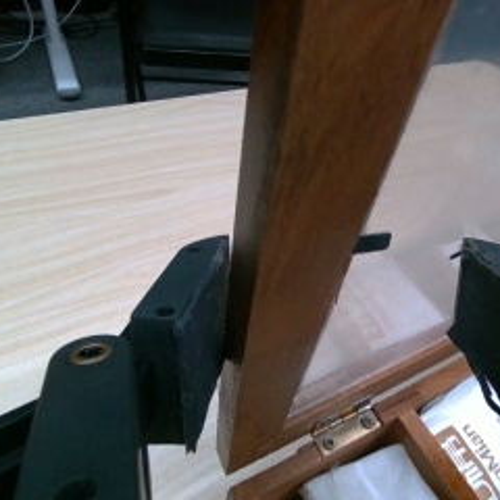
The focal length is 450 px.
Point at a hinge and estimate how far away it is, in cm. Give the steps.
Location: (340, 430)
Edge pixels: (315, 443), (372, 412)
Size in the image = √((372 − 315)² + (443 − 412)²) = 65 px
Actual size ≈ 2.3 cm
Depth = focal length × actual size / size in the image = 450 × 2.3 / 65 = 15.9 cm
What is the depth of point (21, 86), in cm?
141.8
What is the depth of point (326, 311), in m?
0.087
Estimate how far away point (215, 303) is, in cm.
8.6
